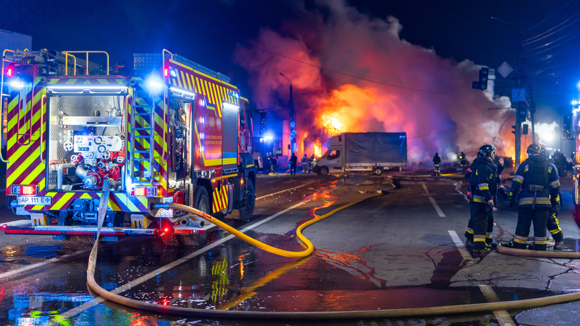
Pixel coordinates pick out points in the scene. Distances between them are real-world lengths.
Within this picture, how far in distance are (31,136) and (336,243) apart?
5029 millimetres

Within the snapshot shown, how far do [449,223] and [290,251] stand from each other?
4.60m

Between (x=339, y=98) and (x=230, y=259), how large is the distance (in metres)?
48.9

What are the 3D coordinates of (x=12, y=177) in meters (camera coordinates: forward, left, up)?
(7.79, 4.06, -0.21)

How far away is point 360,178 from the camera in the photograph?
31.8 m

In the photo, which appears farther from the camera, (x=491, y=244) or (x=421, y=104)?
(x=421, y=104)

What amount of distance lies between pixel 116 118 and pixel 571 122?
32.1 feet

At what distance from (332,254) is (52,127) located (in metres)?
4.62

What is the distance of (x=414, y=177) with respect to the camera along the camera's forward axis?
32.8m

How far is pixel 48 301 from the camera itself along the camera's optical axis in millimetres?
5387

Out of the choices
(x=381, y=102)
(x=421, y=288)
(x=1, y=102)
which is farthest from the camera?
(x=381, y=102)

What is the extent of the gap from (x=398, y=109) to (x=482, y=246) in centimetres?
4785

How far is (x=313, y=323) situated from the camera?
15.5 ft

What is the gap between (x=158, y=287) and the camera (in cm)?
595

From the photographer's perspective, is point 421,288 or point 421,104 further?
point 421,104

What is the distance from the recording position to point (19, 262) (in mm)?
7340

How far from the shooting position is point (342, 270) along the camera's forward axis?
6887mm

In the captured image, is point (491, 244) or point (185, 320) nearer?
point (185, 320)

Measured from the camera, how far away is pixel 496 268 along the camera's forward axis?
6.94 meters

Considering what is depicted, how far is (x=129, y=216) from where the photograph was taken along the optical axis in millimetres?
7699

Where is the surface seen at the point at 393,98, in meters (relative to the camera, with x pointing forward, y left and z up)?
(55.03, -10.75, 6.68)

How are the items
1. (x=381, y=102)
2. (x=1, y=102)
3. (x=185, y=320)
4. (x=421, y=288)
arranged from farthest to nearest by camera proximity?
(x=381, y=102) → (x=1, y=102) → (x=421, y=288) → (x=185, y=320)

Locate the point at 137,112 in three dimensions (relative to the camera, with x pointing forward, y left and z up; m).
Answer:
(7.70, 2.22, 0.73)
